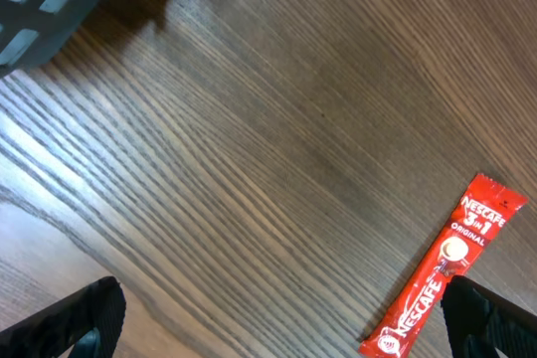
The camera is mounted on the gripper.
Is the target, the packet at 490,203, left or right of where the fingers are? Right, that's it.
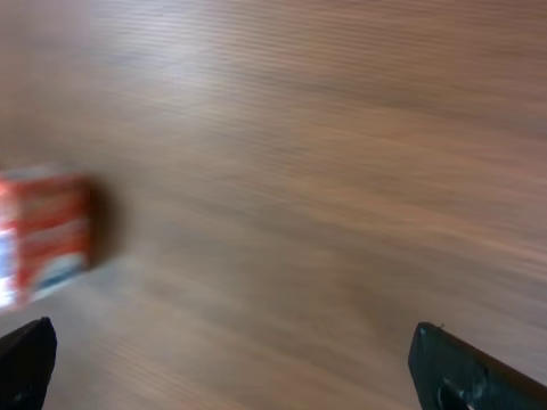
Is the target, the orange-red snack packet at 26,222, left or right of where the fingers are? Left, that's it.
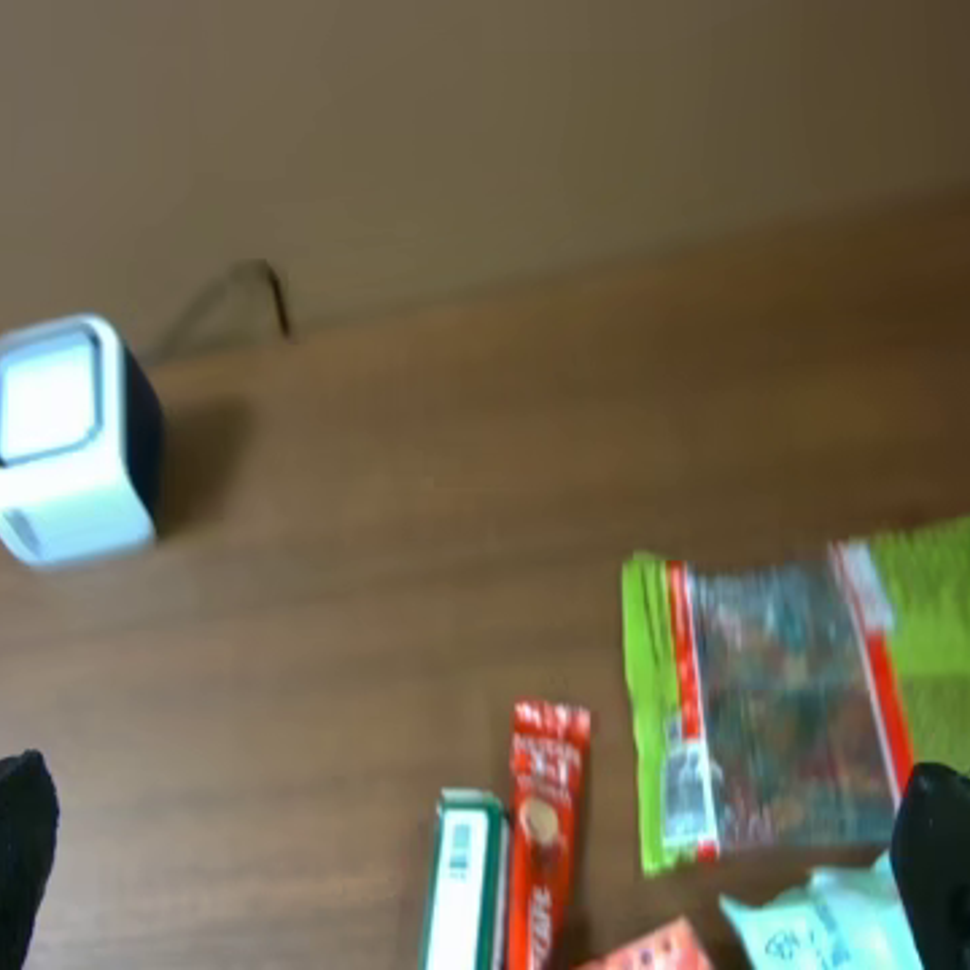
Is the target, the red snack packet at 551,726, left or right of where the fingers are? Right, that's it.
